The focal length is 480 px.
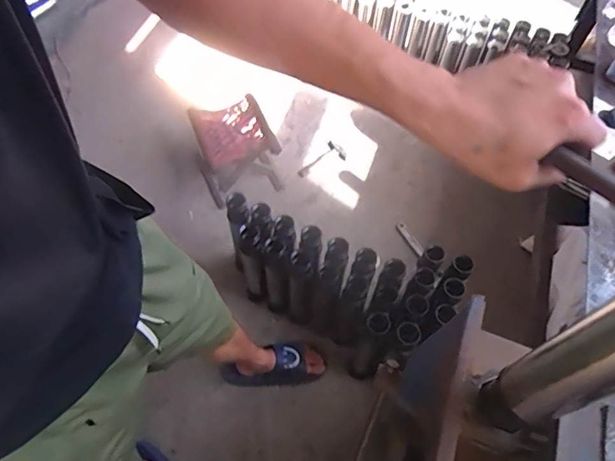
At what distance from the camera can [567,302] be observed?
4.323ft

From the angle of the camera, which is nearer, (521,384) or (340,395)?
(521,384)

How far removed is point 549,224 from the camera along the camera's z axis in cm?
152.9

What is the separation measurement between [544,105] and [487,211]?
1.426 meters

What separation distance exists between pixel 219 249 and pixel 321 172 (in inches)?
19.92

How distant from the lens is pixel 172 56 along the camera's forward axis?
2.227m

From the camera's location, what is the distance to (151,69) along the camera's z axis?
2210 mm

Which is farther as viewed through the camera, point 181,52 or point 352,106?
point 181,52

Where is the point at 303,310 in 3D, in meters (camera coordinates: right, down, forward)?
(-0.011, 0.257, 1.538)

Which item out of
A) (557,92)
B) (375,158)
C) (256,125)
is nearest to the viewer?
(557,92)

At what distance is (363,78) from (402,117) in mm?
40

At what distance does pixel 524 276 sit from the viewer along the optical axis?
1.533m

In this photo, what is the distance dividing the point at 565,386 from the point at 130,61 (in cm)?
225.0

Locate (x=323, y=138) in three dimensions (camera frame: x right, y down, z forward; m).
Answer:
(0.063, -0.371, 1.925)

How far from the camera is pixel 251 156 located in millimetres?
1616

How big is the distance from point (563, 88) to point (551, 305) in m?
1.252

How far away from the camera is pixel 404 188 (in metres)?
1.784

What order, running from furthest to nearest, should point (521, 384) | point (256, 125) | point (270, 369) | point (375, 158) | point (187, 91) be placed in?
point (187, 91)
point (375, 158)
point (256, 125)
point (270, 369)
point (521, 384)

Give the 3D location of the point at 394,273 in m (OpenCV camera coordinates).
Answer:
(0.219, 0.108, 1.204)

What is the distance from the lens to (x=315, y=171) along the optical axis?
1.877 metres

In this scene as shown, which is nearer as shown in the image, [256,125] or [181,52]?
[256,125]

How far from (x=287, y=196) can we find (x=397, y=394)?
1237mm

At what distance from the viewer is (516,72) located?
345 mm
